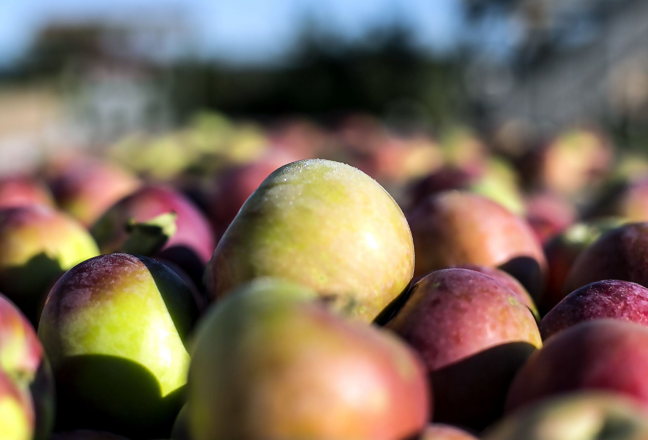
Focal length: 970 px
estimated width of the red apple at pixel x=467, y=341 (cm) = 6.1
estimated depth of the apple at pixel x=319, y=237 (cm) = 37.7
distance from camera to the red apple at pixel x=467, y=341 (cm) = 36.8
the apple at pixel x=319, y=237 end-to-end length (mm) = 74
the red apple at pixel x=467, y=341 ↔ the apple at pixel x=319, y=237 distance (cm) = 6.9
